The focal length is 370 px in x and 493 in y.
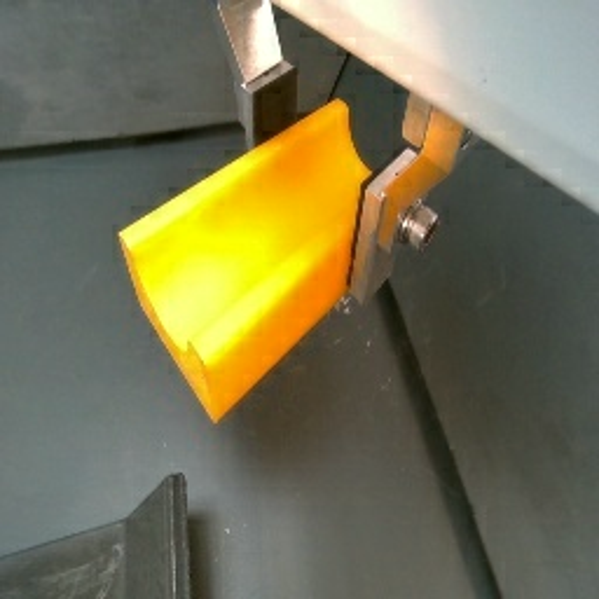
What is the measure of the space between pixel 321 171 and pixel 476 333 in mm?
96

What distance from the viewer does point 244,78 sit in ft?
0.429

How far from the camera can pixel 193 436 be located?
7.14 inches

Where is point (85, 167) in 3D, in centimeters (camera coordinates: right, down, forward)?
(-15.0, -7.3, 26.4)

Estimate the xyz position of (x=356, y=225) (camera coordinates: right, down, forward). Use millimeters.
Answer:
(21, -19, 119)

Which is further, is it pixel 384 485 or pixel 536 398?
pixel 384 485

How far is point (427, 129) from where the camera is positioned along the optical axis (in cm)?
10.5

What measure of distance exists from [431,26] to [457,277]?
0.140 metres

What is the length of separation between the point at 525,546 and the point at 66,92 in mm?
334

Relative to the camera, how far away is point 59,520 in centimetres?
16.2

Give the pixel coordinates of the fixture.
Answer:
(104, 553)

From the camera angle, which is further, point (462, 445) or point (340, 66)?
point (340, 66)

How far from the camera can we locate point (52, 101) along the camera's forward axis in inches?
10.14

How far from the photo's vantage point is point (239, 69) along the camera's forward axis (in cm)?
13.0

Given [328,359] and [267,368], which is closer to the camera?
[267,368]

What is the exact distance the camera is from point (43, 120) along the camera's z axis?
0.259 meters

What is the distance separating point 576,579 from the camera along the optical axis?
134 mm

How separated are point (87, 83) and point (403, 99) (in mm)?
221
